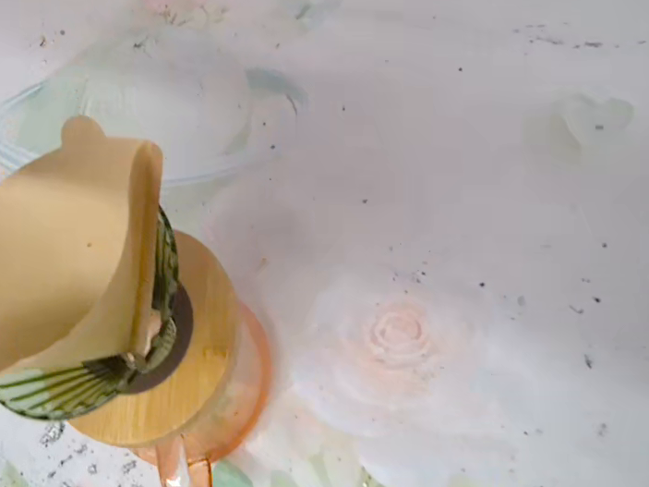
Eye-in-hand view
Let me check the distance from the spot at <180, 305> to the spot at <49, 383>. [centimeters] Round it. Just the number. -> 8
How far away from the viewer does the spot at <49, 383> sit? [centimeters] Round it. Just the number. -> 21
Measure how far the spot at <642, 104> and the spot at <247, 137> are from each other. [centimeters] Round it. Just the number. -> 22
